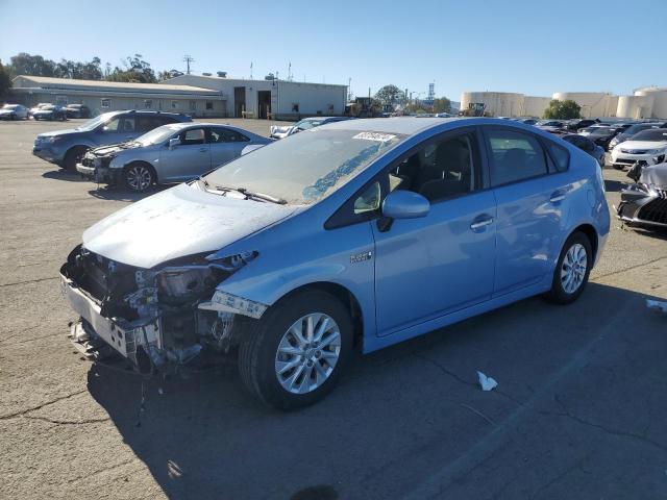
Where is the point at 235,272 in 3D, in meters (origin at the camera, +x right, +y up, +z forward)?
(-0.56, -0.13, 3.13)

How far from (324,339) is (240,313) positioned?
26.1 inches

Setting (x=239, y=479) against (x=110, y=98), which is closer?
(x=239, y=479)

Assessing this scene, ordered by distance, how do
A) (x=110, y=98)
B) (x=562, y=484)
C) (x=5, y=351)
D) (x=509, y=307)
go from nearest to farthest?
1. (x=562, y=484)
2. (x=5, y=351)
3. (x=509, y=307)
4. (x=110, y=98)

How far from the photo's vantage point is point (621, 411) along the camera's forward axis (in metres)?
3.52

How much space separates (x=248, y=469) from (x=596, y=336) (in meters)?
3.23

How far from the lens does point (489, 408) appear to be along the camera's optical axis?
3535 mm

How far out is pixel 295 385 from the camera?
11.2ft

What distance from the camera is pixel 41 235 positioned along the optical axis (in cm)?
777

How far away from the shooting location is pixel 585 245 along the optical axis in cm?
533

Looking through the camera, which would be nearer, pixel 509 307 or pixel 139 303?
pixel 139 303

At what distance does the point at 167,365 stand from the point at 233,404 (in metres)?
0.59

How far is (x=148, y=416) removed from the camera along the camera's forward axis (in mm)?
3391

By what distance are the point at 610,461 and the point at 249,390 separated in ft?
6.77

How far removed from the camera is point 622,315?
5.16 meters

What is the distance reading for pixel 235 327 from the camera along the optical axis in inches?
128

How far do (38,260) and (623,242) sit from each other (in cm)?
801

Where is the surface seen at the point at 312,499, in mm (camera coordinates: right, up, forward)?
(-105, -1223, 2701)

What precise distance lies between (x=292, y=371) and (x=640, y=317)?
3.57 metres

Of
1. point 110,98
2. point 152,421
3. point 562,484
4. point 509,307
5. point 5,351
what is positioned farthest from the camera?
point 110,98

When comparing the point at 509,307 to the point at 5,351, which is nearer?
the point at 5,351

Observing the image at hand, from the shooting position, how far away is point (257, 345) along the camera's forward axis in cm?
319

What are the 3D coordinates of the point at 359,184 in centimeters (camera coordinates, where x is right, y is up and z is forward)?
(17, 43, 364)
